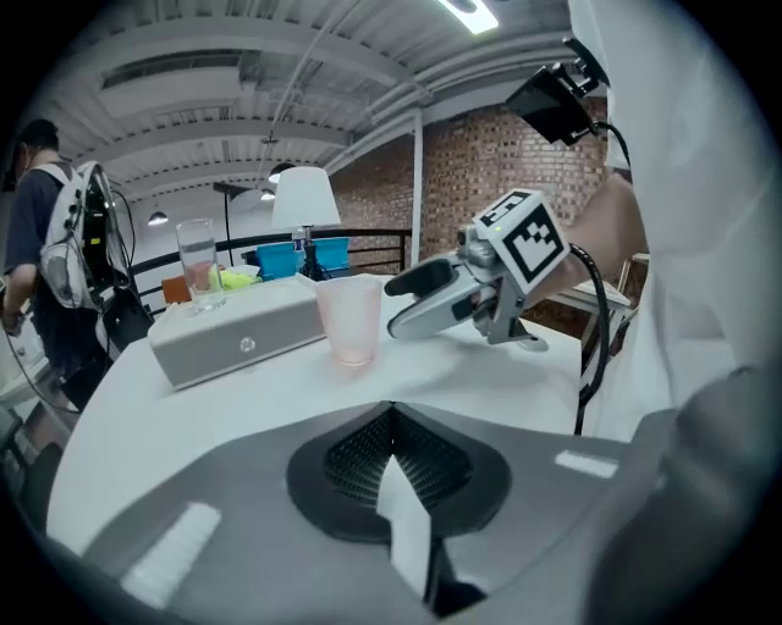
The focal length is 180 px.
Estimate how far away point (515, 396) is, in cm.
17.3
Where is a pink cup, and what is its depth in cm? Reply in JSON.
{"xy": [352, 320], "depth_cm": 19.3}
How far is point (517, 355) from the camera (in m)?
0.237
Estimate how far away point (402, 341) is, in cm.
28.0
